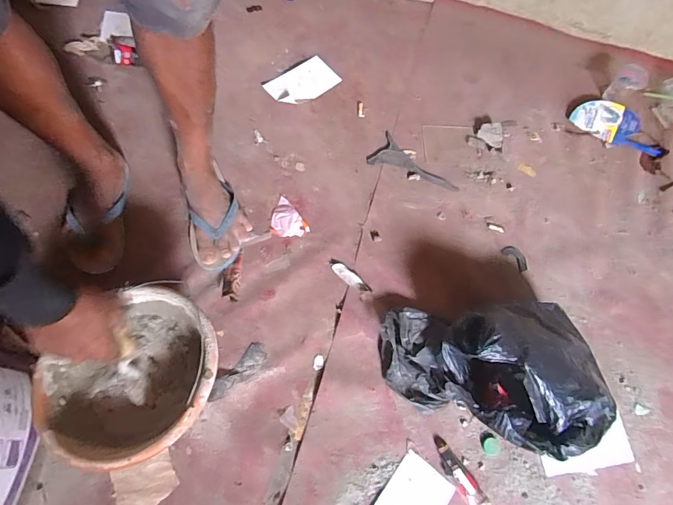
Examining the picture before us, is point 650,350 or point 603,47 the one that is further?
point 603,47

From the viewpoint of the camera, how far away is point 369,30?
1.078 metres

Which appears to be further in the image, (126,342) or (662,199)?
(662,199)

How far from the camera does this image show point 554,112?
3.363 ft

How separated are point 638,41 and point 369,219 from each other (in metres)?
0.869

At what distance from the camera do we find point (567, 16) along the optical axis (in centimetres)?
103.5

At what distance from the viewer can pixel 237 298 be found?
2.551 feet

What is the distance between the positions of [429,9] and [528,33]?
0.886 feet

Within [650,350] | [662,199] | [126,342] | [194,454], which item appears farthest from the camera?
[662,199]

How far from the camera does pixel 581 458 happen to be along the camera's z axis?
70.5 centimetres

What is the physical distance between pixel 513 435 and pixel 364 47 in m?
0.947

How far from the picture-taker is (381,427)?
72.5 centimetres

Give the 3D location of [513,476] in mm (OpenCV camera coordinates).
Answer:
(308, 391, 701)

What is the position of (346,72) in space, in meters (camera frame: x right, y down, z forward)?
(0.024, -0.452, 1.014)

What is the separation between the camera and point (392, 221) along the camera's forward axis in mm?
890

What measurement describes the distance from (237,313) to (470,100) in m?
0.788

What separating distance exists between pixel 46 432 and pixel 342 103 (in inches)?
33.68

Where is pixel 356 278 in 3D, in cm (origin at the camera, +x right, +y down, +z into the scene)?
(4.2, 5.4, 83.0)

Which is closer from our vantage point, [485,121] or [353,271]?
[353,271]

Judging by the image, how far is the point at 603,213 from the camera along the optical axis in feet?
3.006

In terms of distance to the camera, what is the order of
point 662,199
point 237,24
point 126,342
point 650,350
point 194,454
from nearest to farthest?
1. point 126,342
2. point 194,454
3. point 650,350
4. point 662,199
5. point 237,24

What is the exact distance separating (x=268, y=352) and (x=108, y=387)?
265 millimetres

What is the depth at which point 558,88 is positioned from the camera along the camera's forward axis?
3.435 ft
